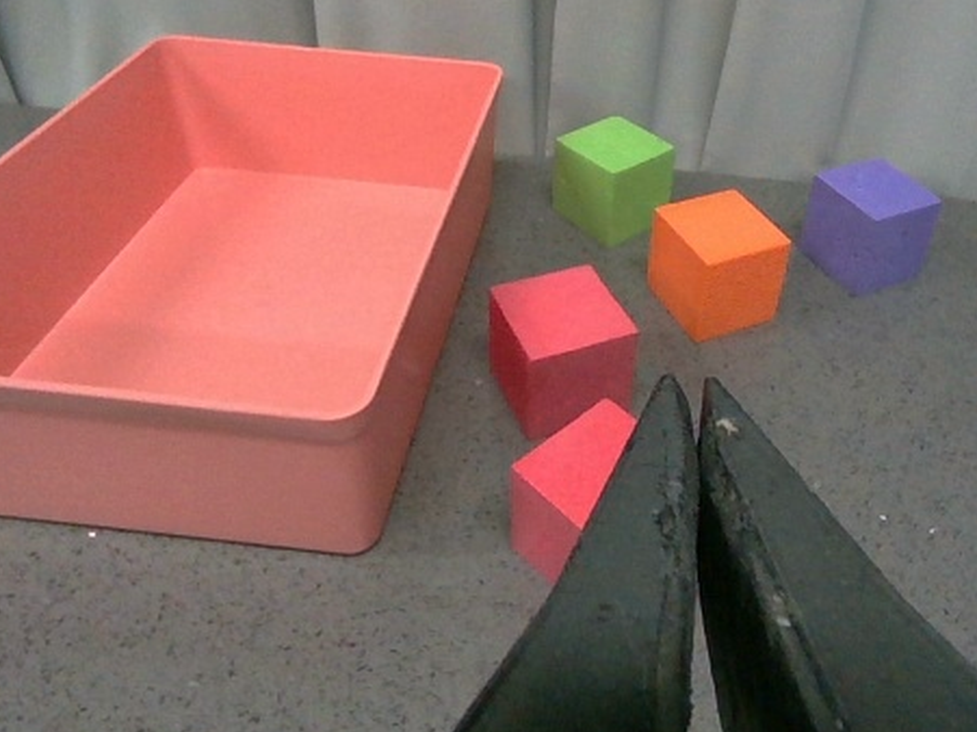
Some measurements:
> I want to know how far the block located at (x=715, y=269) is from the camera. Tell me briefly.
The block located at (x=715, y=269) appears at a camera distance of 49.1 centimetres.
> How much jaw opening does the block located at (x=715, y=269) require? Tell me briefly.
The span of the block located at (x=715, y=269) from edge to edge is 9.2 centimetres.
